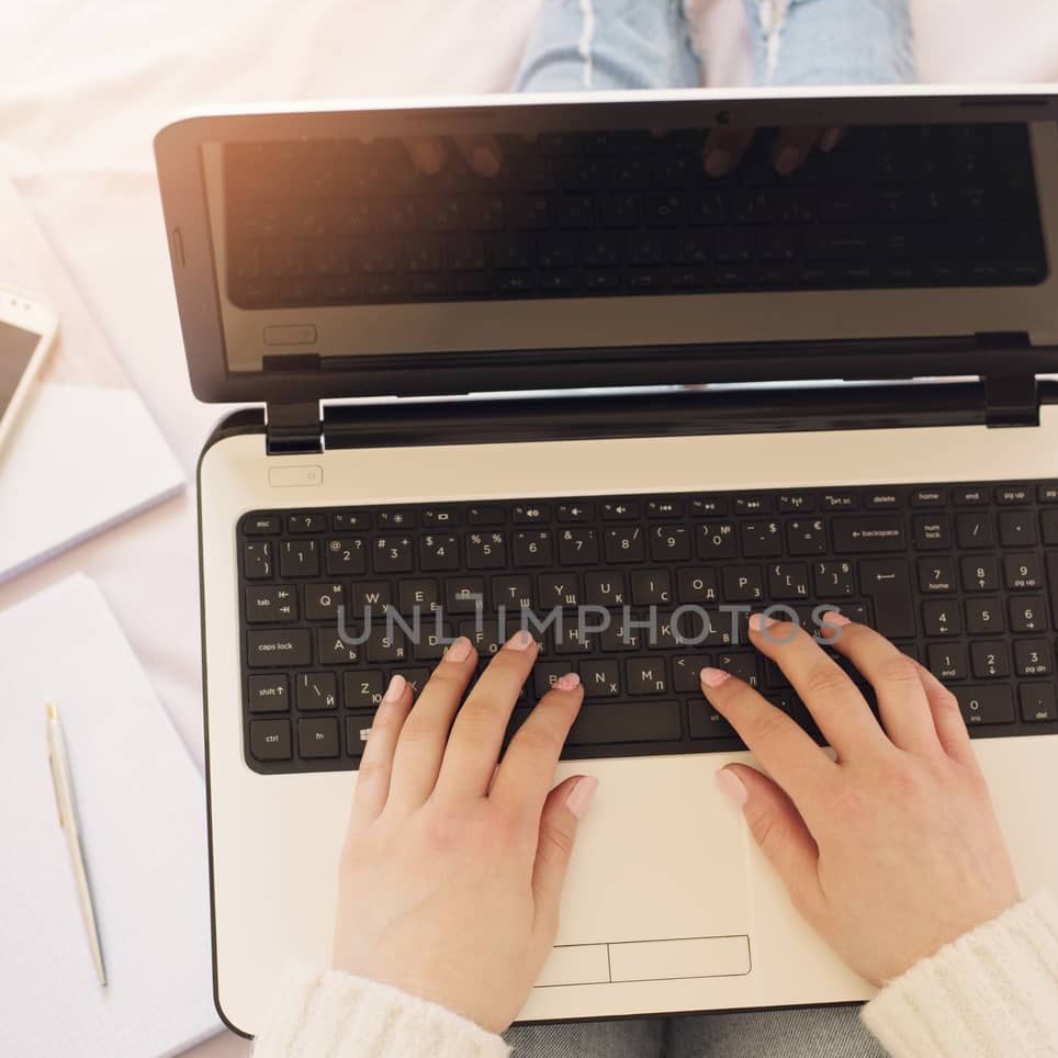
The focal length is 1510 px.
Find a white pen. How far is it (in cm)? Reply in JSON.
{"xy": [70, 830], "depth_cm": 72.0}
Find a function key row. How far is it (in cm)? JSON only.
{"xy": [655, 509], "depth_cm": 65.1}
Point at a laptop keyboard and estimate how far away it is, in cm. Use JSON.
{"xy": [659, 607], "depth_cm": 64.1}
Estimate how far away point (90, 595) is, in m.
0.749
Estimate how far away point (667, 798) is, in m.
0.632
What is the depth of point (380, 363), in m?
0.645
